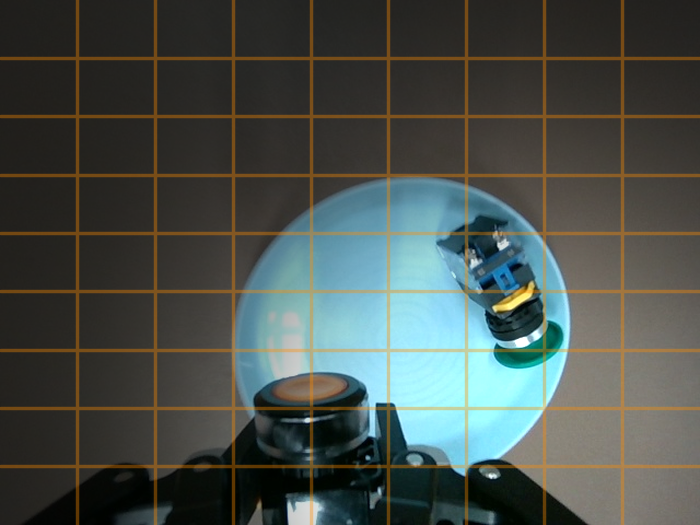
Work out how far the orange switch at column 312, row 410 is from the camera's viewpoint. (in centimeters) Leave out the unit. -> 12.1
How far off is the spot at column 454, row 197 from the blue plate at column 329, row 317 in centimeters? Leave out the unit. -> 9.3
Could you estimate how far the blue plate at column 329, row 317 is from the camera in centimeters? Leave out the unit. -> 23.5
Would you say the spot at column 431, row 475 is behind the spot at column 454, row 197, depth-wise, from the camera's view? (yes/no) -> no
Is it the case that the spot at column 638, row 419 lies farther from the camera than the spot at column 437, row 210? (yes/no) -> yes
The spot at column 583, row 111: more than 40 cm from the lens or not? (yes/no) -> no
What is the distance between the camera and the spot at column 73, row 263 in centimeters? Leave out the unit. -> 21.8
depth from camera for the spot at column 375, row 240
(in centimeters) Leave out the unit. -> 22.7
